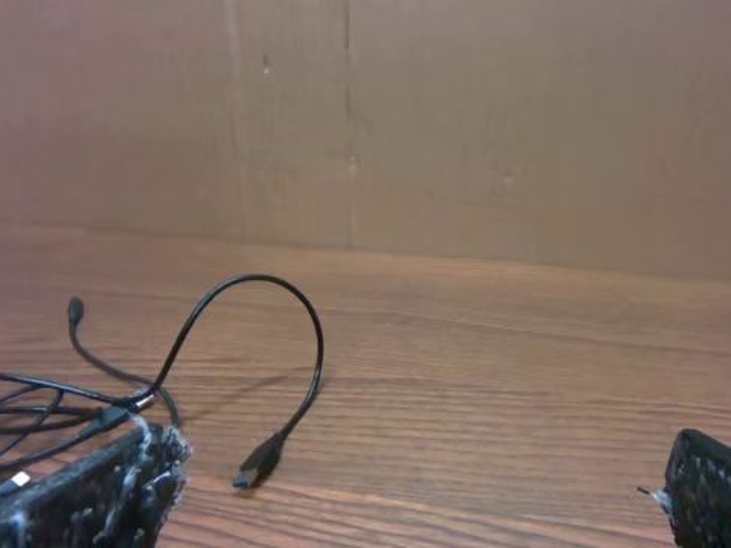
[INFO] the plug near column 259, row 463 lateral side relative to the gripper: Left
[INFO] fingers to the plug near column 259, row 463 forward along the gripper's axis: 6.6 in
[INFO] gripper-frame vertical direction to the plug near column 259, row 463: Down
